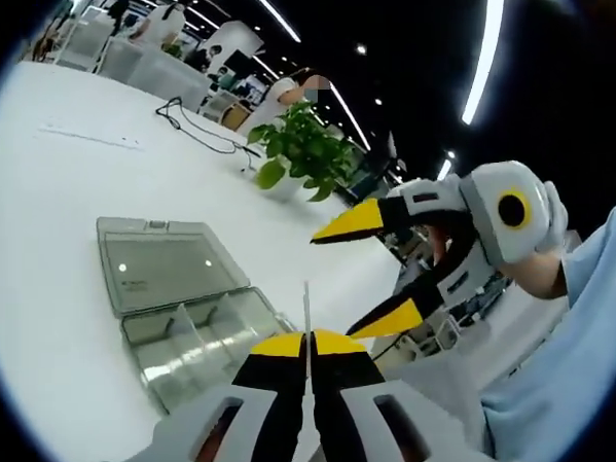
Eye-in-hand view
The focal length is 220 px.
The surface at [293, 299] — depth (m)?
0.346 metres, roughly.
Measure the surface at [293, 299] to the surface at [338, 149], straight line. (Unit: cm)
roughly 46.3 centimetres
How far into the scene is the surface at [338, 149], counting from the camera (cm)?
Roughly 61.6 centimetres from the viewpoint.
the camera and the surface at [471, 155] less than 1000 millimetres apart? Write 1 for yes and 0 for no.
0
